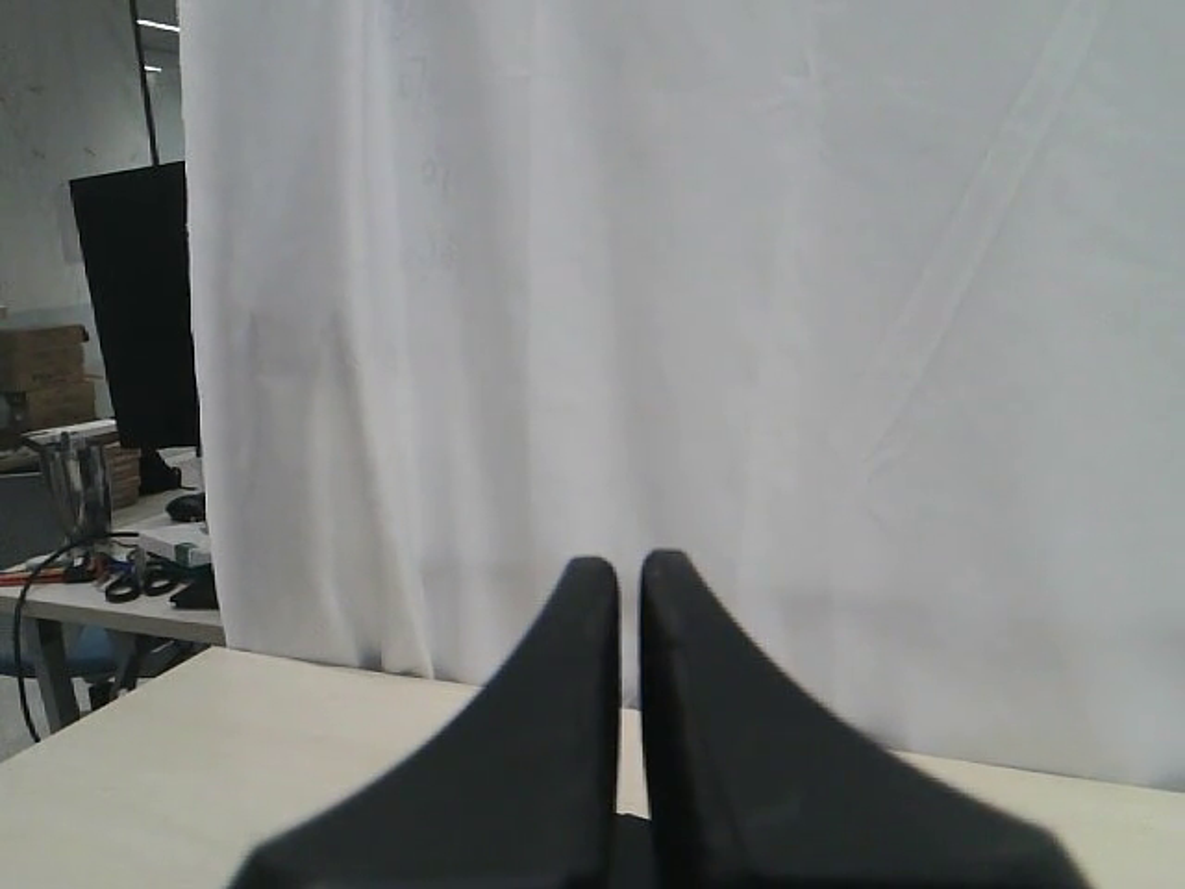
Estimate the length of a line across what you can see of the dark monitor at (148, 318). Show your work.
Physical span ≈ 41.8 cm
Edge pixels: (126, 171), (168, 445)
Apparent span = √((168 − 126)² + (445 − 171)²) = 277 px
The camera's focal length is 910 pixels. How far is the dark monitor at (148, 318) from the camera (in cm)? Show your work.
Depth = focal length × physical span ÷ apparent span = 910 × 41.8 ÷ 277 = 137.3 cm
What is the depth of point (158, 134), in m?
4.698
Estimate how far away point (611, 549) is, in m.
0.832
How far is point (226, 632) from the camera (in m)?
1.020
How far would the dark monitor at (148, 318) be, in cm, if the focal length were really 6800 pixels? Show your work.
Depth = focal length × physical span ÷ apparent span = 6800 × 41.8 ÷ 277 = 1026.1 cm
